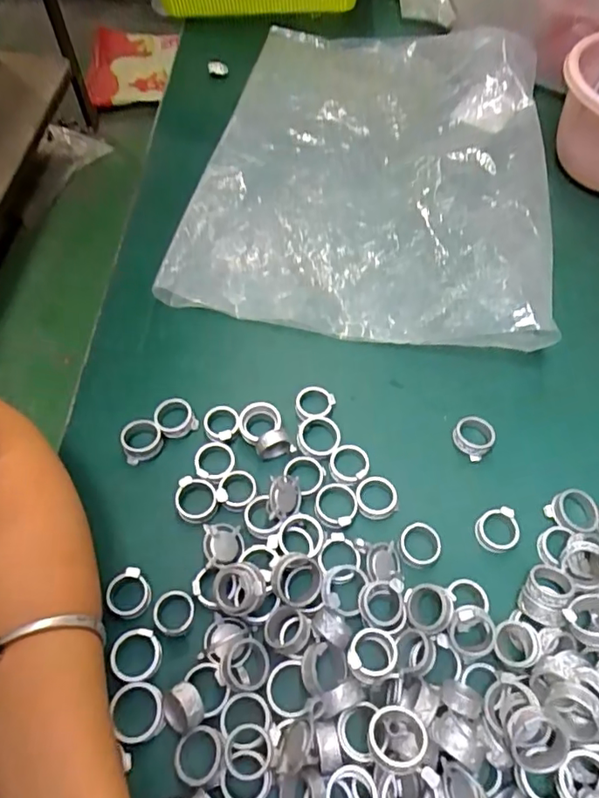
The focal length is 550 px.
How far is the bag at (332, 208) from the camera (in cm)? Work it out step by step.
Endpoints: (153, 282), (553, 282)
Actual span ≈ 35.1 cm
Span in pixels = 553 − 153 = 400 px
Depth = focal length × actual span / span in pixels = 550 × 35.1 / 400 = 48.3 cm
